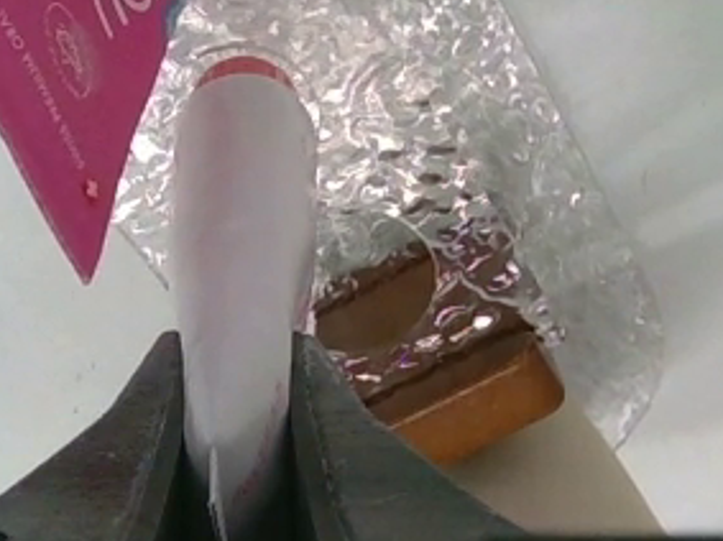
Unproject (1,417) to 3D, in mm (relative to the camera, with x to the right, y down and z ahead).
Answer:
(-125, 51, 338)

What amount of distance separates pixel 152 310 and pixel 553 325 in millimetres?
128

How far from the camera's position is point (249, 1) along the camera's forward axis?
269mm

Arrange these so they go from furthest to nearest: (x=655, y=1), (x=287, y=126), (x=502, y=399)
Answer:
(x=655, y=1) > (x=502, y=399) > (x=287, y=126)

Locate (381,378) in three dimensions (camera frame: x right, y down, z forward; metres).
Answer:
(0.005, 0.028, 0.261)

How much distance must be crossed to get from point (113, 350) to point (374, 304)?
0.317 ft

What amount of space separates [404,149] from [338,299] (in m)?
0.049

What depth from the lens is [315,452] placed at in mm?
96

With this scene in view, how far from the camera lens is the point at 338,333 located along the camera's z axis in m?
0.281

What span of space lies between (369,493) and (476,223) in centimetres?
22.4

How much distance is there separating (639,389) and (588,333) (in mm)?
30

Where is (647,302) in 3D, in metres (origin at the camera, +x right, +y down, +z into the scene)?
(0.089, 0.010, 0.326)

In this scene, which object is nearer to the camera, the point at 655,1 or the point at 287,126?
the point at 287,126

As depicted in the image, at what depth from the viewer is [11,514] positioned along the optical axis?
79 mm

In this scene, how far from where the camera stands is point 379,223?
0.305 m

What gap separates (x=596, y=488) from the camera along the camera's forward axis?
257 mm

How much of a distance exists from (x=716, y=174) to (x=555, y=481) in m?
0.113

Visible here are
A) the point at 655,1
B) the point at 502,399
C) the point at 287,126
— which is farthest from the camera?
the point at 655,1

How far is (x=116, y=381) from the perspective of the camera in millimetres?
333

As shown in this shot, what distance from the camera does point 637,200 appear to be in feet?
1.019

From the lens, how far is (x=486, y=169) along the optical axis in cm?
29.9

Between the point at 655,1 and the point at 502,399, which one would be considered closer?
the point at 502,399
